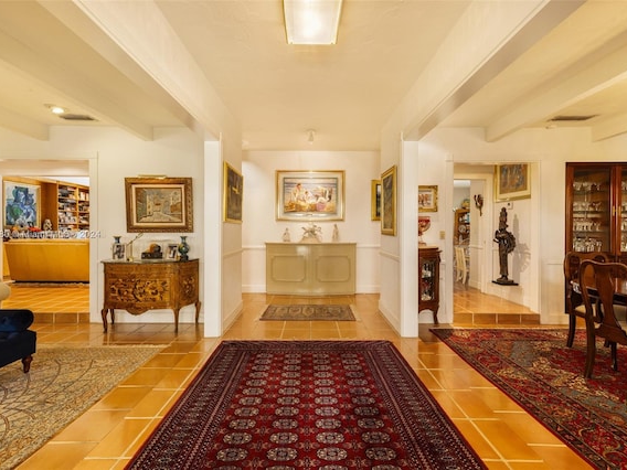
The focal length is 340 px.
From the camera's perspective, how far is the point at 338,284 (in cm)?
620

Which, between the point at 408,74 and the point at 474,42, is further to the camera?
the point at 408,74

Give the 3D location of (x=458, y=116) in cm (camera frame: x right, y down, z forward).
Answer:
(176, -144, 414)

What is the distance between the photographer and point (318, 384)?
2604 mm

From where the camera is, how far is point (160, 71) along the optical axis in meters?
2.27

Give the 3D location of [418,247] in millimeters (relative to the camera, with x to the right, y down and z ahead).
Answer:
(1300, 157, 4212)

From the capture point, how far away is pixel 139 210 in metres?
4.44

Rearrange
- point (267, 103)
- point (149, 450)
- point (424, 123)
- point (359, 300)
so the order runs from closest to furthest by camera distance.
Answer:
point (149, 450) < point (424, 123) < point (267, 103) < point (359, 300)

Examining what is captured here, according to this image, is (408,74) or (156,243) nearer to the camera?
(408,74)

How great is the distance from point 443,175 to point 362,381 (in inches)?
119

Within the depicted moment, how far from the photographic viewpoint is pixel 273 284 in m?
6.20

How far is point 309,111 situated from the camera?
4.18 metres

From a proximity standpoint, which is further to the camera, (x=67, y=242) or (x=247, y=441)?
(x=67, y=242)

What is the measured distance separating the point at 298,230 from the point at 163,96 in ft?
13.7

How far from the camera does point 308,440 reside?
1.91 metres

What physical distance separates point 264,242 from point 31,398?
14.1 feet

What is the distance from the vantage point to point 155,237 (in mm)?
4504

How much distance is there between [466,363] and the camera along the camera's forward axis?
3.07 metres

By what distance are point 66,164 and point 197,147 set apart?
3441 mm

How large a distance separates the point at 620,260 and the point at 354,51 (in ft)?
14.8

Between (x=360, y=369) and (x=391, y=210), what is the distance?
6.80 feet

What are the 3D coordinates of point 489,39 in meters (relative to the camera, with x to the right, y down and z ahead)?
(1.00, -1.12, 1.95)

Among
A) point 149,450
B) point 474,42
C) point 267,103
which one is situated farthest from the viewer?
point 267,103
